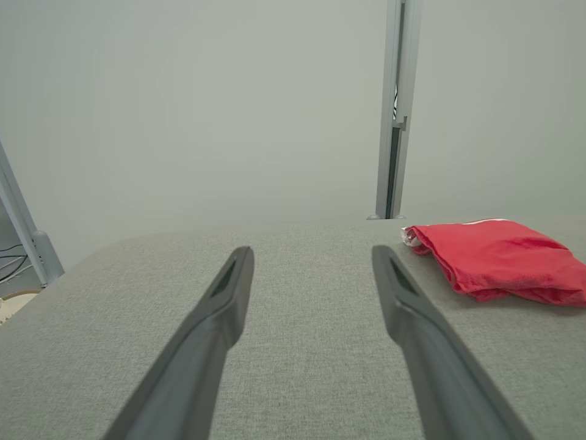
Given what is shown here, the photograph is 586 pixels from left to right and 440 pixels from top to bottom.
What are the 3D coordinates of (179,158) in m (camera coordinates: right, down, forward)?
(-0.297, -0.161, 0.822)

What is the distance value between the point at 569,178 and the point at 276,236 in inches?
33.81

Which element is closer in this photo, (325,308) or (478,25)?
(325,308)

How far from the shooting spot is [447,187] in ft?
2.644

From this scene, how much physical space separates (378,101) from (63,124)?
0.794 meters

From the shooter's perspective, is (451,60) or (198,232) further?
(451,60)

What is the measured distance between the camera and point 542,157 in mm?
746

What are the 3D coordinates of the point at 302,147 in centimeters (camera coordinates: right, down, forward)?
(2.6, -19.0, 79.6)

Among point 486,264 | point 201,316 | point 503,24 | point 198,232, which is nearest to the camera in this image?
point 201,316

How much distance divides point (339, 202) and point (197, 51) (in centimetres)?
50.8

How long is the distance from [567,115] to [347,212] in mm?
621

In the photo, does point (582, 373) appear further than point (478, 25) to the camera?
No

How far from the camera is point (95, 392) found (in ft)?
0.782

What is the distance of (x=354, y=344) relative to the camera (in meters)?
0.249

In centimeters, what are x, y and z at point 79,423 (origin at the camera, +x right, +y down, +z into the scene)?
(-15.6, 14.8, 21.7)

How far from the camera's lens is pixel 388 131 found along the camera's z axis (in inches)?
30.38

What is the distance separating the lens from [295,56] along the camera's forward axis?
2.336 feet

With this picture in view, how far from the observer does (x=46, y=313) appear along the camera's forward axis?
351mm

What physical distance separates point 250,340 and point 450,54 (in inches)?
30.08

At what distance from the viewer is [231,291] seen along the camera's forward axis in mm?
82

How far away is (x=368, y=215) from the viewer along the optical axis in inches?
34.17

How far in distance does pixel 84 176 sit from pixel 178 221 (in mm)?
266

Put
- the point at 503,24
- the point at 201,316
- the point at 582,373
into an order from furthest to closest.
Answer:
the point at 503,24
the point at 582,373
the point at 201,316
